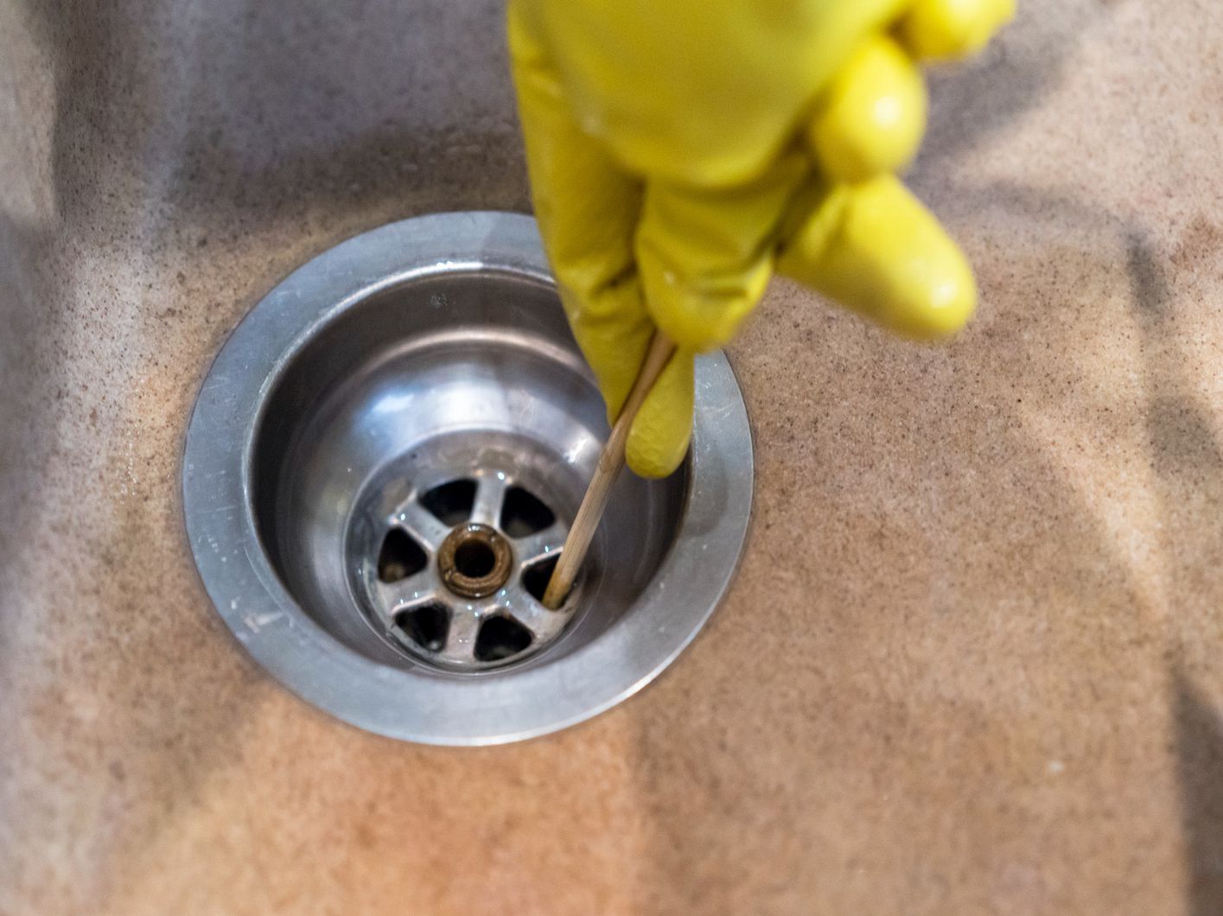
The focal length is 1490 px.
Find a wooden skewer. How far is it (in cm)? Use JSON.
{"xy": [604, 476], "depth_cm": 27.6}
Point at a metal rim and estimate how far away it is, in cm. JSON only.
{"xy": [412, 688], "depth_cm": 26.3}
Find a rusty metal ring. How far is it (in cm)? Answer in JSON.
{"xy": [474, 560], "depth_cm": 33.4}
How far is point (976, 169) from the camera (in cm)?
31.4
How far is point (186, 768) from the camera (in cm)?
25.0
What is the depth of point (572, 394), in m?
0.338
